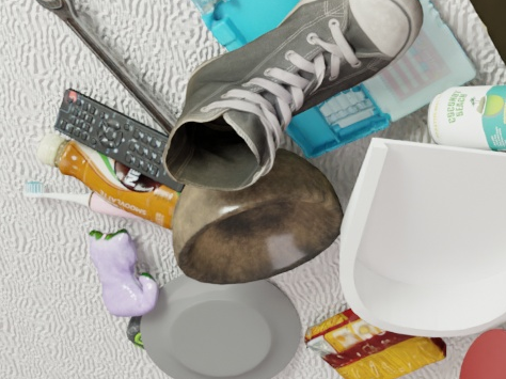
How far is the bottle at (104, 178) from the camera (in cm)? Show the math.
Edge pixels: (38, 159), (179, 194)
Real span ≈ 14.6 cm
Apparent span = sqrt((179 - 38)^2 + (194 - 159)^2) = 145 px
Focal length ≈ 980 px
Depth = focal length * real span / apparent span = 980 * 14.6 / 145 = 98.7 cm
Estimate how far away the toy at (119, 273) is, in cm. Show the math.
Edge pixels: (112, 232), (137, 316)
Real span ≈ 9.5 cm
Apparent span = sqrt((137 - 112)^2 + (316 - 232)^2) = 88 px
Depth = focal length * real span / apparent span = 980 * 9.5 / 88 = 105.8 cm
